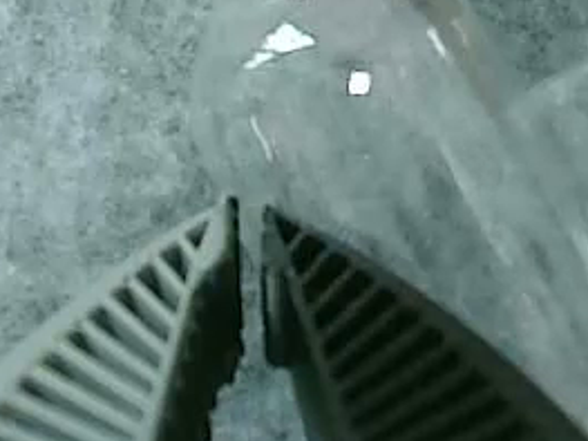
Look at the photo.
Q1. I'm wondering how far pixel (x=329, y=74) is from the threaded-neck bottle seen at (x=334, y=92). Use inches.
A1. 0.1 inches

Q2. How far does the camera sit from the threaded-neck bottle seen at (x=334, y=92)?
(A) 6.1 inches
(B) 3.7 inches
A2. A

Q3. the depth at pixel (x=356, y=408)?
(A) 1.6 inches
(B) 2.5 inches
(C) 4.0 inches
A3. C

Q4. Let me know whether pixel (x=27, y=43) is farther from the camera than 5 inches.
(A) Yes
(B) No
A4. A

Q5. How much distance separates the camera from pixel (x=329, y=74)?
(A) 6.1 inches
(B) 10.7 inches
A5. A

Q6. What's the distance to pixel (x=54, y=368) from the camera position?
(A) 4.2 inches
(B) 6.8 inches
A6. A

